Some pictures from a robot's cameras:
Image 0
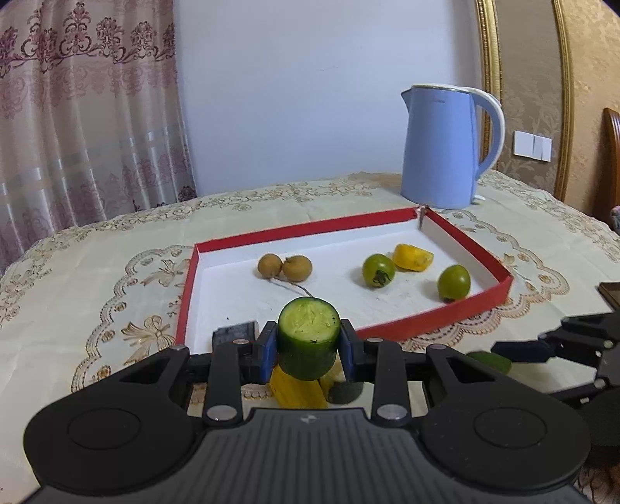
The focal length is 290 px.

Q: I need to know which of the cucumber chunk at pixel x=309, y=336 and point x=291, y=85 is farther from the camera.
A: Between point x=291, y=85 and the cucumber chunk at pixel x=309, y=336, the one that lies farther from the camera is point x=291, y=85.
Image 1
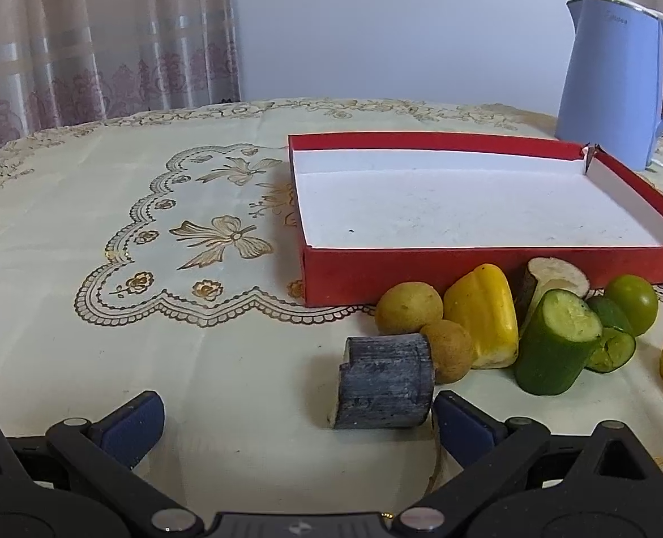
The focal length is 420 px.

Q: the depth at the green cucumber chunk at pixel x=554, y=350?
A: The green cucumber chunk at pixel x=554, y=350 has a depth from the camera of 15.4 cm.
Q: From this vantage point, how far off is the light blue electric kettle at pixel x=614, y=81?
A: The light blue electric kettle at pixel x=614, y=81 lies at roughly 41.9 cm from the camera.
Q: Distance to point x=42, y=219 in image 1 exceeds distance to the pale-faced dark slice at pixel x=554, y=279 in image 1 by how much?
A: The distance from the camera to point x=42, y=219 in image 1 minus the distance to the pale-faced dark slice at pixel x=554, y=279 in image 1 comes out to 11.4 cm.
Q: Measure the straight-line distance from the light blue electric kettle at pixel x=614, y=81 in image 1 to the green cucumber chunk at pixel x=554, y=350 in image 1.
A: From the light blue electric kettle at pixel x=614, y=81 in image 1 to the green cucumber chunk at pixel x=554, y=350 in image 1 it is 47.4 cm.
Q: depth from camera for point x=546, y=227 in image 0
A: The camera is separated from point x=546, y=227 in image 0 by 40.5 cm.
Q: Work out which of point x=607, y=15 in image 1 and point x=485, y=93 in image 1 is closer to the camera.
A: Weighing point x=607, y=15 in image 1 against point x=485, y=93 in image 1 for camera distance, the nearer is point x=607, y=15 in image 1.
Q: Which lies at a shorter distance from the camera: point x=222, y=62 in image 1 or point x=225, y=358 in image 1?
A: Point x=222, y=62 in image 1 and point x=225, y=358 in image 1 differ in depth, and the closer of them is point x=225, y=358 in image 1.
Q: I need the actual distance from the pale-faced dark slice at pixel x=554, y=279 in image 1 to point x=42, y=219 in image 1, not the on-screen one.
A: The pale-faced dark slice at pixel x=554, y=279 in image 1 and point x=42, y=219 in image 1 sit about 37.3 cm from each other.
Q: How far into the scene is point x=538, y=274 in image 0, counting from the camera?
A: Point x=538, y=274 in image 0 is at a depth of 29.2 cm.
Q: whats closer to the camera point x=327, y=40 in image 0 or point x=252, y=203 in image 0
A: Comparing point x=327, y=40 in image 0 with point x=252, y=203 in image 0, the nearer to the camera is point x=252, y=203 in image 0.
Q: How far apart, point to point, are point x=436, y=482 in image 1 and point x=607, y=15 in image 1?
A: The vector from point x=436, y=482 in image 1 to point x=607, y=15 in image 1 has a length of 57.1 cm.
